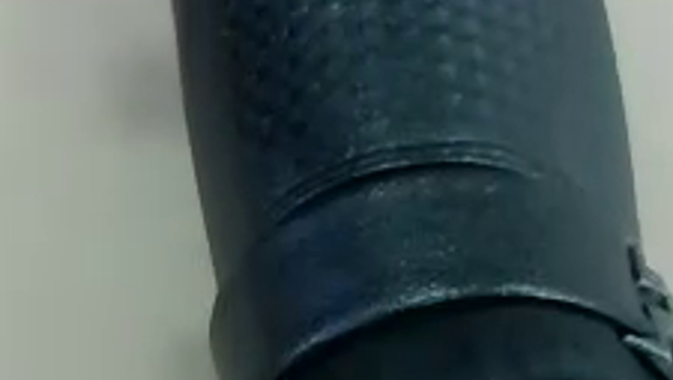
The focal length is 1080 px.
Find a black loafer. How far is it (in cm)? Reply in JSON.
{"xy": [453, 351], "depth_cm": 13.8}
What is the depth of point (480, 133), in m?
0.159
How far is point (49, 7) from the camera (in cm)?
21.5
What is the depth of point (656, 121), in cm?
23.4
